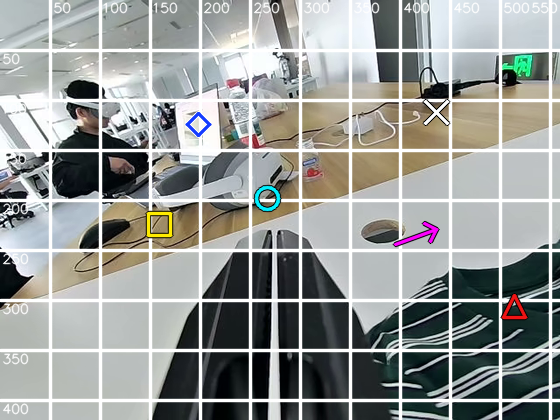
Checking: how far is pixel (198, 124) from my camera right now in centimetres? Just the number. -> 83.1
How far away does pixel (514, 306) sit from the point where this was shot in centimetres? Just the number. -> 19.6
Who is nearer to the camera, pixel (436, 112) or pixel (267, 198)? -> pixel (267, 198)
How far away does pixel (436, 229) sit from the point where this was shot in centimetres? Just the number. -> 29.4
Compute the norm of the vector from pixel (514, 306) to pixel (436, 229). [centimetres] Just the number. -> 11.3
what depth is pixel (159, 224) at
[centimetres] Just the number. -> 58.0
